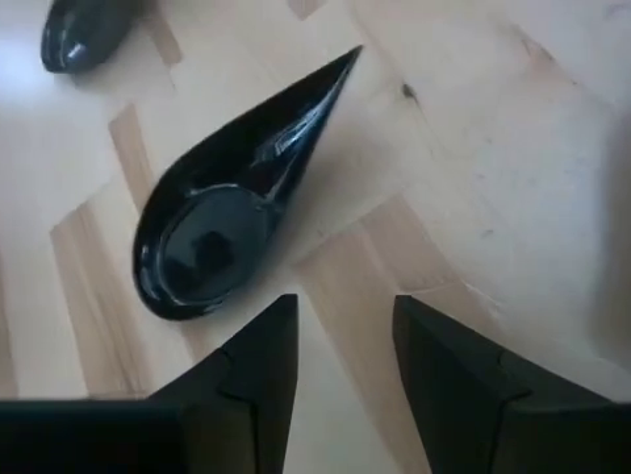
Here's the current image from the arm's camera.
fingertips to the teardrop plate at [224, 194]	4.3cm
